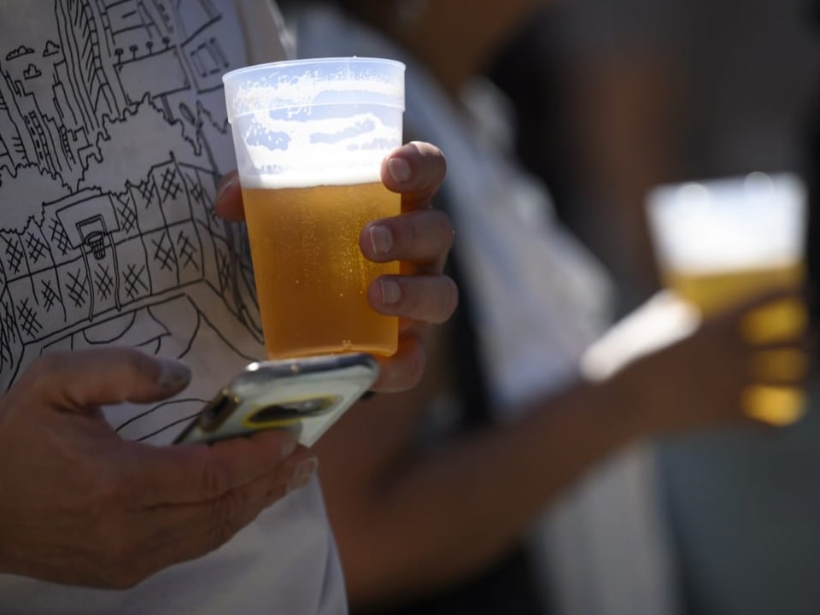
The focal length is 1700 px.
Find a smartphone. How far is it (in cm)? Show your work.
Pixel: (285, 397)
Opposite edges: (176, 438), (377, 371)
Span in the image = sqrt((377 - 176)^2 + (438 - 371)^2) = 212 px
Actual span ≈ 9.5 cm
Depth = focal length * actual span / span in the image = 1700 * 9.5 / 212 = 76.2 cm
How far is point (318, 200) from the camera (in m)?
0.82
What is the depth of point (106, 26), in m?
0.87
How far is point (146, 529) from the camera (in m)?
0.77
